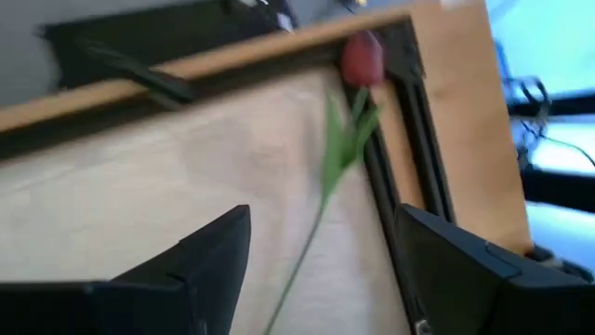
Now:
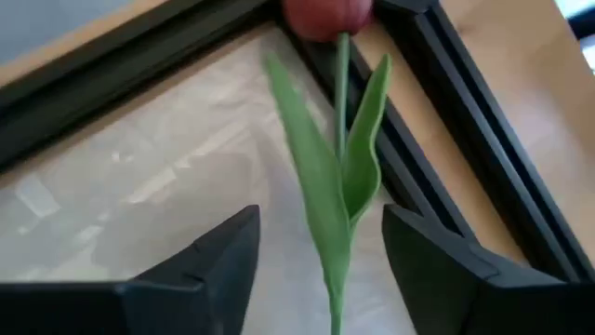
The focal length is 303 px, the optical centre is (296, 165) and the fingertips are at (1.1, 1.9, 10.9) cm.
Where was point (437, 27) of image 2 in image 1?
[417, 93]
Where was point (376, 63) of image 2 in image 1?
[379, 102]
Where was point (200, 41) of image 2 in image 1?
[291, 69]
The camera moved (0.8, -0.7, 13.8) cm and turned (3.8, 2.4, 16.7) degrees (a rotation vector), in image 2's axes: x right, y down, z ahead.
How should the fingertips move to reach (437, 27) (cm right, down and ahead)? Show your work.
Match in image 1: (417, 93)
Lens distortion: small
Without the rotation = (417, 93) rotated by (-3.8, -2.4, -16.7) degrees = (379, 86)
Shift in y = 86 - 27 = 59 px
Pixels from centre = 86 - 165 = -79 px
Depth = (focal length × move down - pixels from centre × move ahead) / shift = (303 × (-0.7) - (-79) × 13.8) / 59 = (-212.1 - (-1090.2)) / 59 = 878.1 / 59 = 14.9 cm
Right of the camera = (x - centre x) × depth / focal length = (437 - 296) × 14.9 / 303 = 6.9 cm
Down from the camera = (y - centre y) × depth / focal length = (27 - 165) × 14.9 / 303 = -6.8 cm
From the fingertips = (right, down, depth) - fingertips = (6.9, -6.8, 14.9) - (1.1, 1.9, 10.9) = (5.8, -8.7, 4.0) cm
Would the fingertips close on that exact spot? no
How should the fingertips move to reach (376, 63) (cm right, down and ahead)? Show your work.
Match in image 1: (379, 102)
Lens distortion: small
Without the rotation = (379, 102) rotated by (-3.8, -2.4, -16.7) degrees = (346, 104)
Shift in y = 104 - 63 = 41 px
Pixels from centre = 104 - 165 = -61 px
Depth = (focal length × move down - pixels from centre × move ahead) / shift = (303 × (-0.7) - (-61) × 13.8) / 41 = (-212.1 - (-841.8)) / 41 = 629.7 / 41 = 15.4 cm
Right of the camera = (x - centre x) × depth / focal length = (376 - 296) × 15.4 / 303 = 4.1 cm
Down from the camera = (y - centre y) × depth / focal length = (63 - 165) × 15.4 / 303 = -5.2 cm
From the fingertips = (right, down, depth) - fingertips = (4.1, -5.2, 15.4) - (1.1, 1.9, 10.9) = (3.0, -7.1, 4.5) cm
Would the fingertips close on that exact spot? no
